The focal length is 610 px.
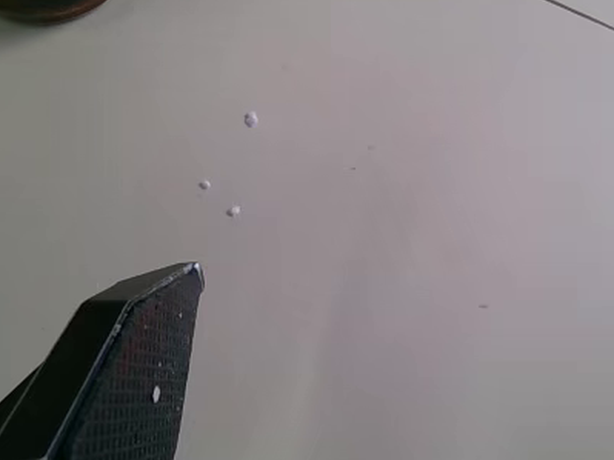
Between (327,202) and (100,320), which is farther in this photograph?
(327,202)

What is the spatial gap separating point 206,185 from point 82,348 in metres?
0.104

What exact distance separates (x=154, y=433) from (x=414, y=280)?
0.098 meters

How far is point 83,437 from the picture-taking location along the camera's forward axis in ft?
0.198

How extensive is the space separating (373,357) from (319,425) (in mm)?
22

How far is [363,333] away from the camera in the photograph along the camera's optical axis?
152mm

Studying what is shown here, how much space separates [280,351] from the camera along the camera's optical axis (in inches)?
5.71

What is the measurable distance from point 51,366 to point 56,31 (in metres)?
0.151

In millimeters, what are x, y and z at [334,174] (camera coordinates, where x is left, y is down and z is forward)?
(-8, -16, 177)

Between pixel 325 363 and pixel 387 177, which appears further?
pixel 387 177

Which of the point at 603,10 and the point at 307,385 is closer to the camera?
the point at 307,385

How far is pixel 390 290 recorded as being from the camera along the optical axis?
0.159 m

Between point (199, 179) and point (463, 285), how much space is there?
0.257 feet

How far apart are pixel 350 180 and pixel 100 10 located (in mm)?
97

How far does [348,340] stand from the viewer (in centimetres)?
15.0

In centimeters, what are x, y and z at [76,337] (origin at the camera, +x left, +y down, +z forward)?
(2.7, 1.3, 7.1)

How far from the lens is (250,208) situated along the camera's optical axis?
0.550ft

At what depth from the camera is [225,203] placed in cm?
16.7

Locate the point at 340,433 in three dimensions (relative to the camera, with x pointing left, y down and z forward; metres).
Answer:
(-0.008, 0.047, 0.137)

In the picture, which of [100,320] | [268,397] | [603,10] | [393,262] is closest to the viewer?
[100,320]

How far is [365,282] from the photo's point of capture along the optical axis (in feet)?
0.525

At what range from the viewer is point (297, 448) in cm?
13.3

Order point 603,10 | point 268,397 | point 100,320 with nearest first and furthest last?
point 100,320 → point 268,397 → point 603,10
